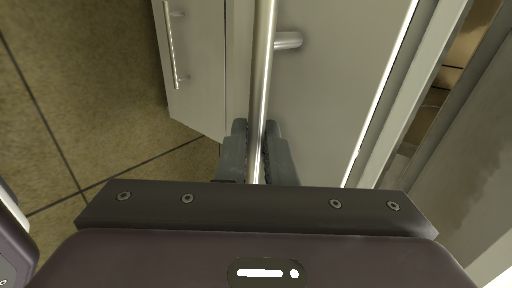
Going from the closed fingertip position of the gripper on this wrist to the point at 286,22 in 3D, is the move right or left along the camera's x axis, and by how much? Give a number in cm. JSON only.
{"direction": "right", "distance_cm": 2.1}

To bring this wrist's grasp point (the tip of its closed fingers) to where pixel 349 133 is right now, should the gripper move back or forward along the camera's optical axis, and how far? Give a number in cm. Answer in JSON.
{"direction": "back", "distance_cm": 2.2}

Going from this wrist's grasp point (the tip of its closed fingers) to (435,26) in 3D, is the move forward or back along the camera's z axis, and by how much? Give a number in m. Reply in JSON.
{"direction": "forward", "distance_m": 0.054}

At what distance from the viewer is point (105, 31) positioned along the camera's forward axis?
46.9cm

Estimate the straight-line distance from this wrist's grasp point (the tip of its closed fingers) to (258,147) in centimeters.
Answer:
2.5

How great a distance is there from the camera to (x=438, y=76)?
830mm

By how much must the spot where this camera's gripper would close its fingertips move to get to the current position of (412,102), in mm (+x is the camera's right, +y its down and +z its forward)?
(191, -40, 91)

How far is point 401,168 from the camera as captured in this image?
0.851 metres

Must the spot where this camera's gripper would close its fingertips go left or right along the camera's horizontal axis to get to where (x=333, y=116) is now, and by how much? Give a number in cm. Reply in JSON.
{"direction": "right", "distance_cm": 5.4}

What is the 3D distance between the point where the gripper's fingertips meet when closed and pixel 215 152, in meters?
0.800

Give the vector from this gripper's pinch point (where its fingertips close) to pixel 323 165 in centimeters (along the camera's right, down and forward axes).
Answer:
(5.4, 2.8, 0.1)

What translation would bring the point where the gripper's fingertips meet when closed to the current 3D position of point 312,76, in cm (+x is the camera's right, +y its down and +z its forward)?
(3.9, -3.5, -2.1)

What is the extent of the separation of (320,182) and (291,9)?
0.419 ft

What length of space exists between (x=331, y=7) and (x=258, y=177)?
11.8 centimetres

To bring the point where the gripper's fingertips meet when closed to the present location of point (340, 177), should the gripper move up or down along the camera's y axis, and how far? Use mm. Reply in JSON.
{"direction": "down", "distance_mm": 36}

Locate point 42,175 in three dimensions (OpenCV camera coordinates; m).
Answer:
(-0.486, 0.072, 0.476)

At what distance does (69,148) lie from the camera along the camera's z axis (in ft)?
1.631

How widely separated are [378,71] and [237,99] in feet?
0.377

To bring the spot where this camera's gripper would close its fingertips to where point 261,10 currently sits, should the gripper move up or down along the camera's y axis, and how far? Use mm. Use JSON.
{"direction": "up", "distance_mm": 54}

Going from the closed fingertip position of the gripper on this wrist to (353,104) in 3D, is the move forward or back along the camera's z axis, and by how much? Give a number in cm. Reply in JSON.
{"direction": "back", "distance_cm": 3.0}
